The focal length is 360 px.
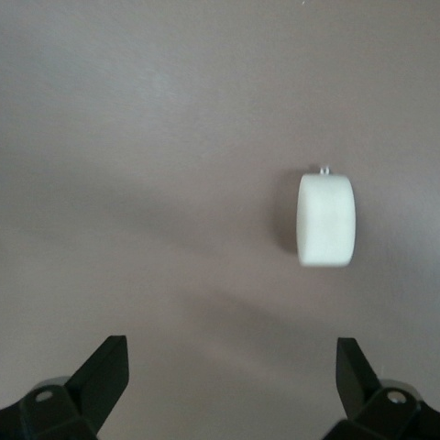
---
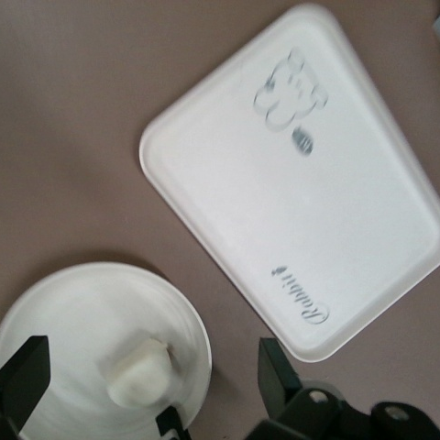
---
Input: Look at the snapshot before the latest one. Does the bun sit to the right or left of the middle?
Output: right
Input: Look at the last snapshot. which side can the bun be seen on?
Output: left
